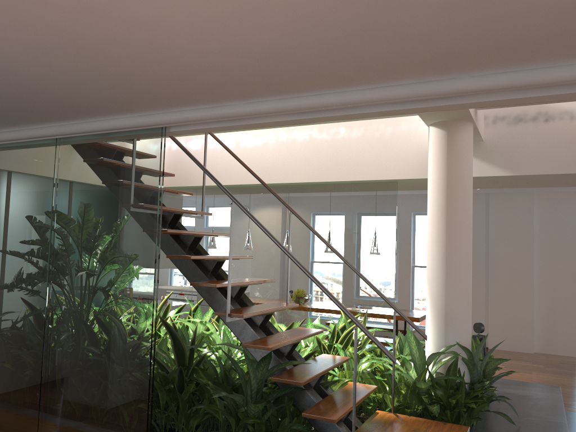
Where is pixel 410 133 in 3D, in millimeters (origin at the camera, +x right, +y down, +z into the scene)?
(1145, -777, 4670)

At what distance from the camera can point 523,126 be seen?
4.24 m

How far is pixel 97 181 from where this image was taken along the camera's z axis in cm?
320

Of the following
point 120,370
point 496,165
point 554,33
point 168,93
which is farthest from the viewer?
point 496,165

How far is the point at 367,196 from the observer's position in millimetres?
4965

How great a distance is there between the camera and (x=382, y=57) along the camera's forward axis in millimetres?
1973

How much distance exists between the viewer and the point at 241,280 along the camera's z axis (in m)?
3.48

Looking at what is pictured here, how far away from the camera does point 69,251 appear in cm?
327

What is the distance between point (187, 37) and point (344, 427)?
2.29 m

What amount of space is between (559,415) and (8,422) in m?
4.02

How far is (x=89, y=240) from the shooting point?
10.5ft

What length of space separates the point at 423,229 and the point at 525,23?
26.0 ft

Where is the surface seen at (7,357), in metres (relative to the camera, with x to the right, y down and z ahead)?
(-1.95, 0.98, 3.47)

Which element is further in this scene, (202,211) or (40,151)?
(202,211)

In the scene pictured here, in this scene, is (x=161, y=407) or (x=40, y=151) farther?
(x=40, y=151)

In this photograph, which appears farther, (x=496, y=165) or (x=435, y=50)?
(x=496, y=165)

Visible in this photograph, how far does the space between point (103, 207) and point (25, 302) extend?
3.08 feet

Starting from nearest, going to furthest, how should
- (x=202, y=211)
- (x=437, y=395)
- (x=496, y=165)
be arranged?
(x=437, y=395)
(x=202, y=211)
(x=496, y=165)

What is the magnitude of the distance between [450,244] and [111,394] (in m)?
2.50

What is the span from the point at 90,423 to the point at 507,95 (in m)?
2.97

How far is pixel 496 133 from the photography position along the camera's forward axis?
433cm

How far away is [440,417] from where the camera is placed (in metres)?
3.22

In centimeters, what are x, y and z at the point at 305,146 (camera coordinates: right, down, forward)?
(18, -72, 515)
